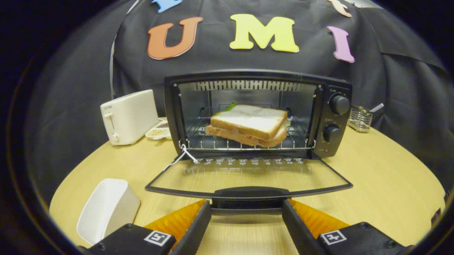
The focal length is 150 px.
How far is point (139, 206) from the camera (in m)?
0.160
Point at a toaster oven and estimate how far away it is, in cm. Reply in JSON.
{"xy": [285, 171], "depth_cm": 27.2}
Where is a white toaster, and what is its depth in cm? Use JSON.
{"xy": [130, 114], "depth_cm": 32.3}
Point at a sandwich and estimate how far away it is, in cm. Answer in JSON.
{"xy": [252, 125], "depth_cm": 24.7}
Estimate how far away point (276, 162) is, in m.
0.302
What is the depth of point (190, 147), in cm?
28.3
